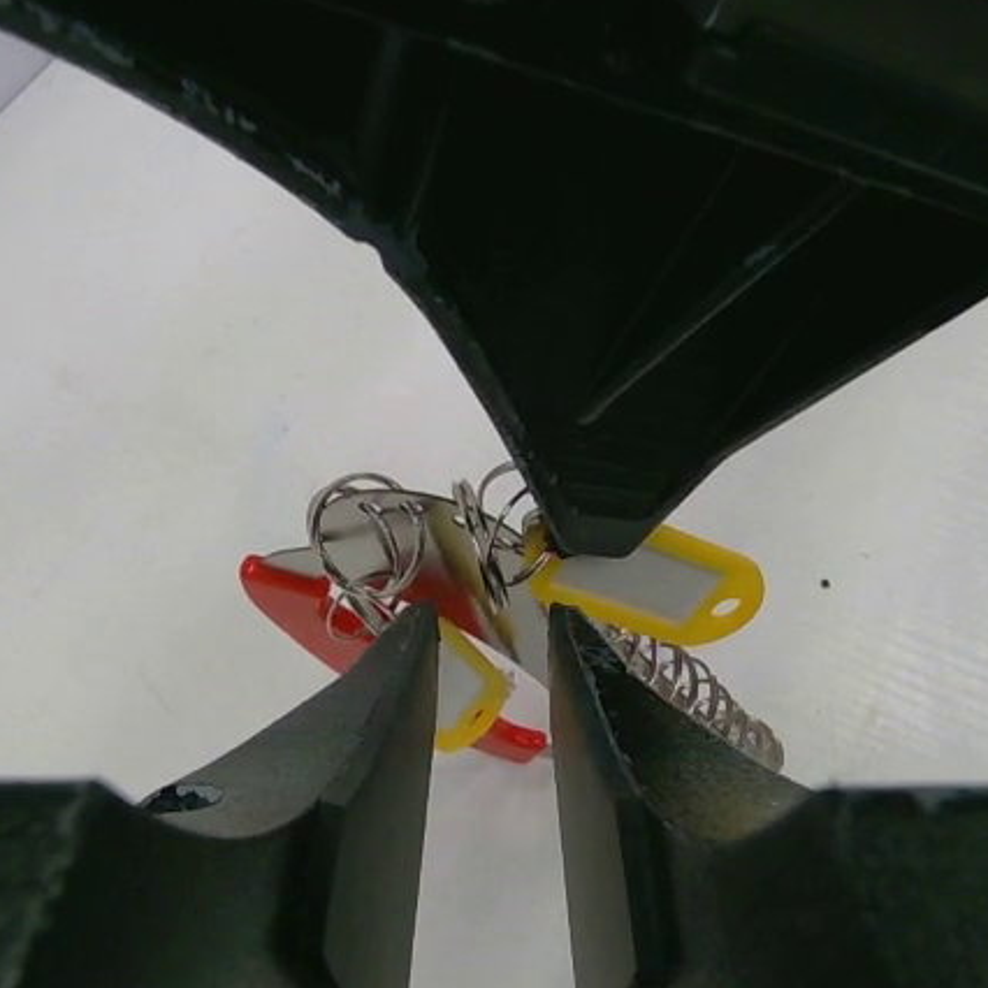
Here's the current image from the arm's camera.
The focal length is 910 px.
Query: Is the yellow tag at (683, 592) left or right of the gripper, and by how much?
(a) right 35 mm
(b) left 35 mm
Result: a
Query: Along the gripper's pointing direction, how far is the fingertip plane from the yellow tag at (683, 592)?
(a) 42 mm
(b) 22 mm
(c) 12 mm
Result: c
